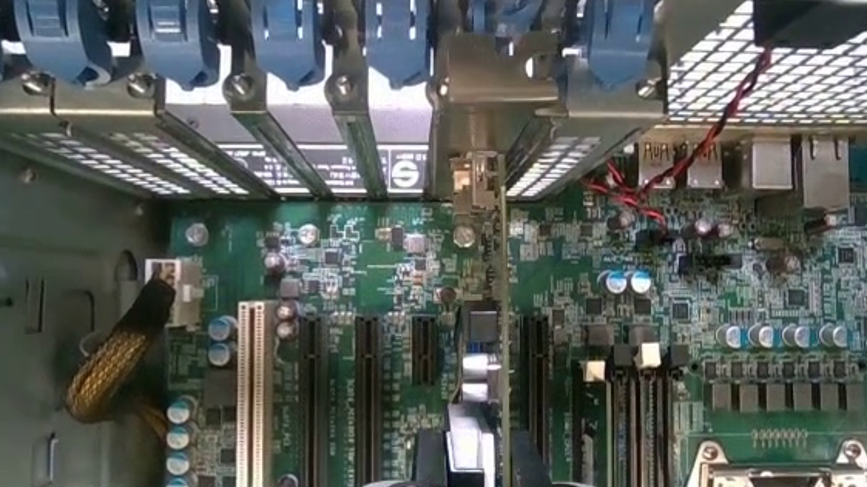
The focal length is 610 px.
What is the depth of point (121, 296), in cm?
20.7
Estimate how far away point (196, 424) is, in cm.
22.2
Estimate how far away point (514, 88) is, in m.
0.118
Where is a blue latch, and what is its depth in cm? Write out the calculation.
Position in the image: (176, 31)
Edge pixels: (141, 43), (215, 30)
Size in pixels = √((215 − 141)² + (43 − 30)²) = 75 px
True size ≈ 1.3 cm
Depth = focal length × true size ÷ size in pixels = 610 × 1.3 ÷ 75 = 10.6 cm
